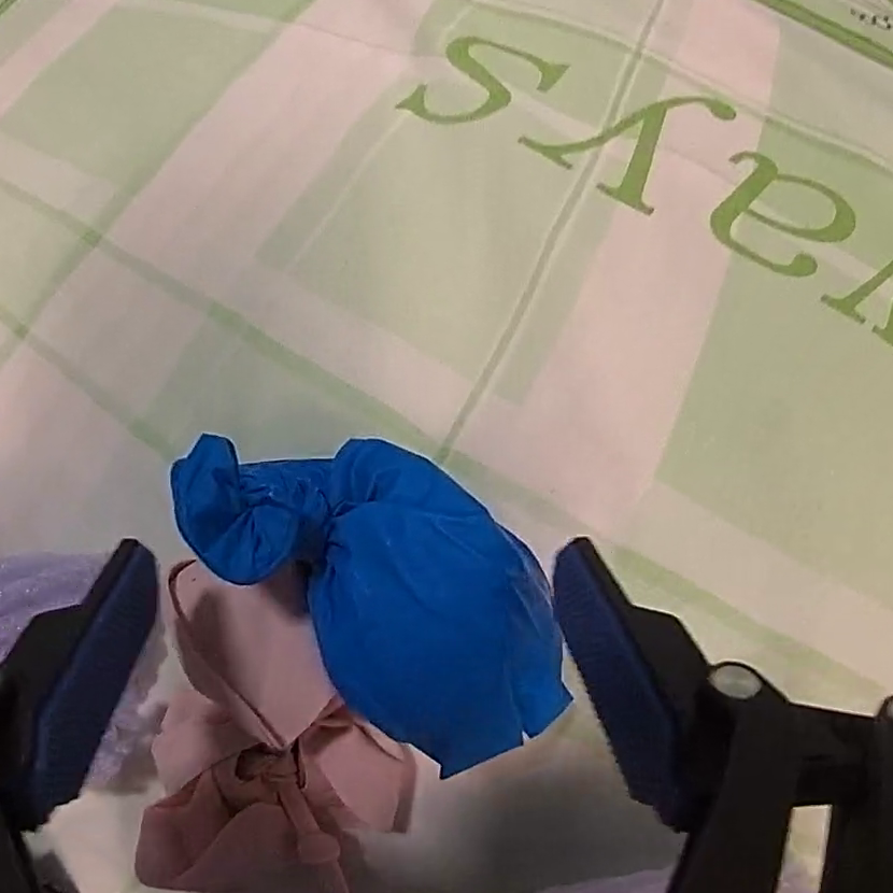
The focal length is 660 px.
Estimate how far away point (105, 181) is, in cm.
24.0
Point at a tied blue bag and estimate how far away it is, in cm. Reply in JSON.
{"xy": [408, 591], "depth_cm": 11.0}
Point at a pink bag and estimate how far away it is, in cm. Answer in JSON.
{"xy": [279, 774], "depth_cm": 12.7}
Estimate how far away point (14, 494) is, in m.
0.188
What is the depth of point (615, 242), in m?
0.188
